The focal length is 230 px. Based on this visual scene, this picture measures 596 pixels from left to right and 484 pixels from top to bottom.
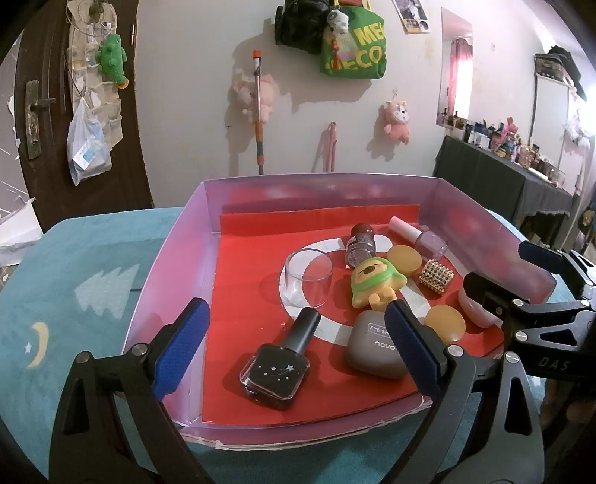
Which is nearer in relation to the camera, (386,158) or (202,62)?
(202,62)

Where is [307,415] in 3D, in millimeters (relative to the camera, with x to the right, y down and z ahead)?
(7, 107, 108)

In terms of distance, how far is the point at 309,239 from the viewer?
10.16 inches

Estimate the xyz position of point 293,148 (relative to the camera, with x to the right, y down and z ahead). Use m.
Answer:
(-0.012, -0.473, 1.162)

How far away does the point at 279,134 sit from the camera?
3.635 feet

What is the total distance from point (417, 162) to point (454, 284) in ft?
4.410

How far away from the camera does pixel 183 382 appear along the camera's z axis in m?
0.113

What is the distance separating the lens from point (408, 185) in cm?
27.2

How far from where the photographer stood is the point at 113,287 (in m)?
0.185

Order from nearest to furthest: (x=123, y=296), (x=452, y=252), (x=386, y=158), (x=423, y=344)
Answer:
(x=423, y=344), (x=123, y=296), (x=452, y=252), (x=386, y=158)

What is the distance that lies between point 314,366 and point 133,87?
140.3cm

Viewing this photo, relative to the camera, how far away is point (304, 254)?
23.6 centimetres

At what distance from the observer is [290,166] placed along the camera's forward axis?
1.221 metres

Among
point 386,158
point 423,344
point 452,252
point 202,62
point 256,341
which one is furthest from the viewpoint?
point 386,158

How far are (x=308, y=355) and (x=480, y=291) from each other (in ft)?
0.409

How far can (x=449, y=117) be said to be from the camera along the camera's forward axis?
109.2 cm

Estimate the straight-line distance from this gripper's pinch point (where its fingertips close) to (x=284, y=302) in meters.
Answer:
0.062

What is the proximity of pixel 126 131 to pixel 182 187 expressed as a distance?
486 mm

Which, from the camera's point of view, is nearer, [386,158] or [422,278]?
[422,278]

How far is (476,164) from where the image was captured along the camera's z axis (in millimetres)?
929

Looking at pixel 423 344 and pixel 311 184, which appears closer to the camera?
pixel 423 344

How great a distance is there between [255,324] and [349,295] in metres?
0.085

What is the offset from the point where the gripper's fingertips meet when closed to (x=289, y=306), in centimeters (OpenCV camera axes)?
(-0.5, 2.3, 5.5)

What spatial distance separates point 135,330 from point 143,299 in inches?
0.75

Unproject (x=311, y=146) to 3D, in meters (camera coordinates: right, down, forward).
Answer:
(0.082, -0.489, 1.165)

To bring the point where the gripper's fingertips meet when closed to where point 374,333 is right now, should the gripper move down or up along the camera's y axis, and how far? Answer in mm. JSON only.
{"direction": "down", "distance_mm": 30}

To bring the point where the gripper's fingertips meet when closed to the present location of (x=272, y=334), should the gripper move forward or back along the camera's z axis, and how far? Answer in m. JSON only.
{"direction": "forward", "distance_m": 0.032}
